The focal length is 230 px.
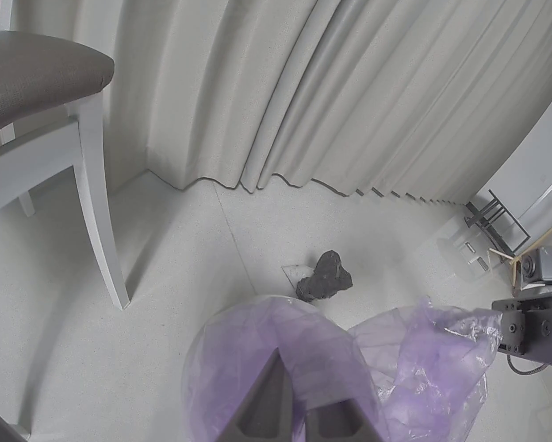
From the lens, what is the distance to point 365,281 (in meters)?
0.75

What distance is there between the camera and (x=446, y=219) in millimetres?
1603

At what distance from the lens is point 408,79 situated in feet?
2.20

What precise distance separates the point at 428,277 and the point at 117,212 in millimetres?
1234

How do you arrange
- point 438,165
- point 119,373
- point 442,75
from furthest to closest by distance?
point 438,165, point 442,75, point 119,373

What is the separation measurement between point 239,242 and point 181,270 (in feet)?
0.62

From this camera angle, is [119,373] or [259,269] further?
[259,269]

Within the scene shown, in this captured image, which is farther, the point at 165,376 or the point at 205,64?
the point at 205,64

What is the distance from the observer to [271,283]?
0.61 m

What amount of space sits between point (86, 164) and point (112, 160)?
0.43 m

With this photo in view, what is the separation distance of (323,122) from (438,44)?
1.730ft

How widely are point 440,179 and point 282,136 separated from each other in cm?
136.6

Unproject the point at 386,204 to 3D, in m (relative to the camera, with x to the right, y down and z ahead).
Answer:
(0.651, -0.101, 1.260)

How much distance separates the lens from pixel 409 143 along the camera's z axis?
3.119 feet

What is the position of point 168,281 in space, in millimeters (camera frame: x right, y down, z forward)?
(-250, 139, 497)

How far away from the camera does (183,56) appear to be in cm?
43.4

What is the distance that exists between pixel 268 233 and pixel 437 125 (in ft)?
3.17

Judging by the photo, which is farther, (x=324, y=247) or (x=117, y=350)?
(x=324, y=247)

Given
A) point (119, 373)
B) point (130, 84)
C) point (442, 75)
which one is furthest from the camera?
point (442, 75)

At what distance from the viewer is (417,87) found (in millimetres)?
688

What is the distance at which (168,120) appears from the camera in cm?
53.6

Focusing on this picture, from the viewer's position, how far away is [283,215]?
827mm

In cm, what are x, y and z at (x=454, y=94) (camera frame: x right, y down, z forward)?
(81.0, -59.1, 79.4)
